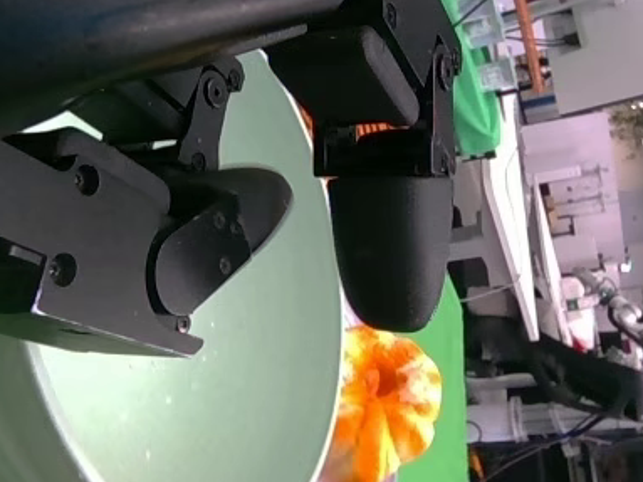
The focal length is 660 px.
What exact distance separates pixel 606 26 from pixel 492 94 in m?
0.535

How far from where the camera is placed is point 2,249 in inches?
3.25

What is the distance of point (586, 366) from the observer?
201.5 cm

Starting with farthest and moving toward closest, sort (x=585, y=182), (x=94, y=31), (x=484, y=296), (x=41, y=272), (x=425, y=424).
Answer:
1. (x=585, y=182)
2. (x=484, y=296)
3. (x=425, y=424)
4. (x=41, y=272)
5. (x=94, y=31)

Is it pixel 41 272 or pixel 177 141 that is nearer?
pixel 41 272

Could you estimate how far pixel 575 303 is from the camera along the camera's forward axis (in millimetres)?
2862

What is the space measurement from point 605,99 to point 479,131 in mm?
434

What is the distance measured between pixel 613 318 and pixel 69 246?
2758mm

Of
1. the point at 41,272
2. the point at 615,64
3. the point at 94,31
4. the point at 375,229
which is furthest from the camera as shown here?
the point at 615,64

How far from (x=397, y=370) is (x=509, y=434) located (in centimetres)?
245.7

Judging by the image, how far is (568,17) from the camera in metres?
1.499

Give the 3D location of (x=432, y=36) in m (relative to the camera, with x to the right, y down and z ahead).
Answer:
(0.022, -0.041, 0.128)

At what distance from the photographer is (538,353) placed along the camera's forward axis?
2045 millimetres

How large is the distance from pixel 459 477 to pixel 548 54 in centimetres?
103.1

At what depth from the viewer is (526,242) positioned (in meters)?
1.669

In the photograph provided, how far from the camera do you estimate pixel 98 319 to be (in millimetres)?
93

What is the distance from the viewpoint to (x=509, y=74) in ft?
3.490

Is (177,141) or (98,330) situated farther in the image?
(177,141)

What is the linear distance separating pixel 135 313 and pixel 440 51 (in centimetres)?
7.7

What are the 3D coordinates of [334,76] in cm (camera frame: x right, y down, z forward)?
(0.2, -2.9, 11.4)

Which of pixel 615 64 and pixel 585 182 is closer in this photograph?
pixel 615 64

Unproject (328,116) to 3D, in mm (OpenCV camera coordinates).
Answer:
(1, -24, 125)

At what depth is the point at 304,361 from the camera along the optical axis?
0.301 metres
